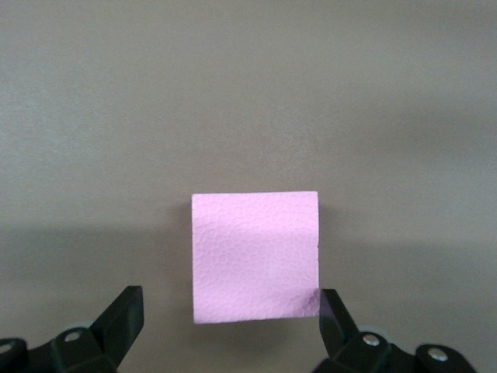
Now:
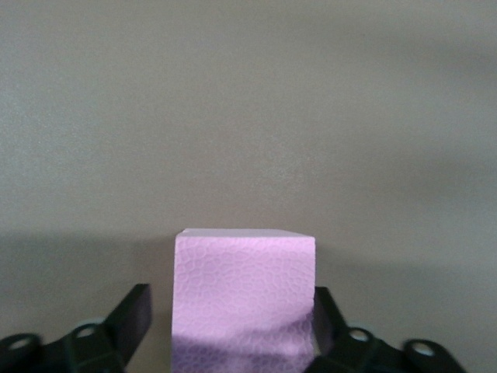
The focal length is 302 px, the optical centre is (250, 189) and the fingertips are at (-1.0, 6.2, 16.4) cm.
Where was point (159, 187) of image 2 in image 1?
[175, 158]
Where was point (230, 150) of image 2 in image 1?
[238, 120]
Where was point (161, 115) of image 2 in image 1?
[173, 90]
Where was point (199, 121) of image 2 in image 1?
[208, 94]
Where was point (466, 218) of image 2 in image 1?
[469, 178]
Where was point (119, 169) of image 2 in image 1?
[137, 142]
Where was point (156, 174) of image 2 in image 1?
[171, 146]
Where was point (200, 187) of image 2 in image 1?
[213, 156]
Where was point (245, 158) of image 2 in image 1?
[252, 128]
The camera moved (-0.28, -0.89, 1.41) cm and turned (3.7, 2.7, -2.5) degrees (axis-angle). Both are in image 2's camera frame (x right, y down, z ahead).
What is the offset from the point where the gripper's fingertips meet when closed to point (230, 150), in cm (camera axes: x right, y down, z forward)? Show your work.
In image 1: (238, 120)
Lens distortion: small
Without the rotation = (238, 120) rotated by (-3.7, -2.7, 2.5) degrees = (227, 139)
Disparity in y = 139 − 150 = -11 px
Pixels from centre = 139 − 189 = -50 px
Depth = (focal length × move down − pixels from centre × move ahead) ÷ disparity = (302 × (-0.89) − (-50) × 1.41) ÷ (-11) = (-268.78 − (-70.5)) ÷ (-11) = -198.28 ÷ (-11) = 18.0 cm
Right of the camera = (x − centre x) × depth ÷ focal length = (230 − 250) × 18.0 ÷ 302 = -1.2 cm
Down from the camera = (y − centre y) × depth ÷ focal length = (150 − 189) × 18.0 ÷ 302 = -2.3 cm
From the fingertips = (right, down, depth) − fingertips = (-1.2, -2.3, 18.0) − (-1.0, 6.2, 16.4) = (-0.2, -8.5, 1.6) cm
Between the fingers? no
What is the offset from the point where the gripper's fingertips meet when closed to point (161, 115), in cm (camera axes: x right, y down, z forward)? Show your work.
In image 1: (173, 90)
Lens distortion: small
Without the rotation = (173, 90) rotated by (-3.7, -2.7, 2.5) degrees = (163, 107)
Disparity in y = 107 − 115 = -8 px, too small to triangulate
Depth by eye ≈ 18.2 cm
Right of the camera = (x − centre x) × depth ÷ focal length = (161 − 250) × 18.2 ÷ 302 = -5.4 cm
Down from the camera = (y − centre y) × depth ÷ focal length = (115 − 189) × 18.2 ÷ 302 = -4.5 cm
From the fingertips = (right, down, depth) − fingertips = (-5.4, -4.5, 18.2) − (-1.0, 6.2, 16.4) = (-4.4, -10.7, 1.8) cm
Between the fingers? no
